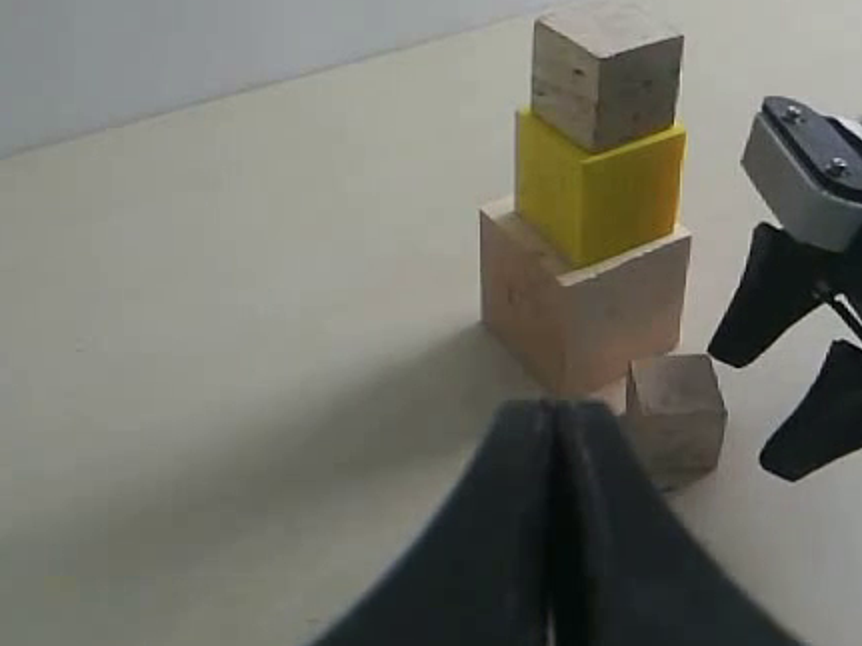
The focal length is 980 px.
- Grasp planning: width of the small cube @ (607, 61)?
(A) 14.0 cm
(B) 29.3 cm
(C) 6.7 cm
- (C)
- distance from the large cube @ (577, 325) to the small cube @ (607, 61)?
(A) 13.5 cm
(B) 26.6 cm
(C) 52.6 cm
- (A)
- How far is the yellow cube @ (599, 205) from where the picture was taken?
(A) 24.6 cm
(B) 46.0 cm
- (B)
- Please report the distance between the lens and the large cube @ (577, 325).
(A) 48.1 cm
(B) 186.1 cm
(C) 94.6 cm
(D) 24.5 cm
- (A)
